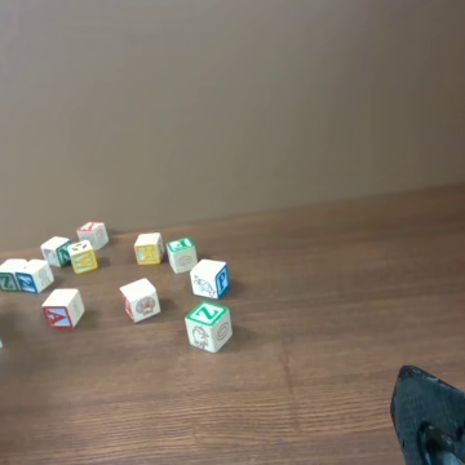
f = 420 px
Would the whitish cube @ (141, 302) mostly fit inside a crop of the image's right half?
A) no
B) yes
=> A
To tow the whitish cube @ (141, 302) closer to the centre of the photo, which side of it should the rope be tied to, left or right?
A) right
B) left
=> A
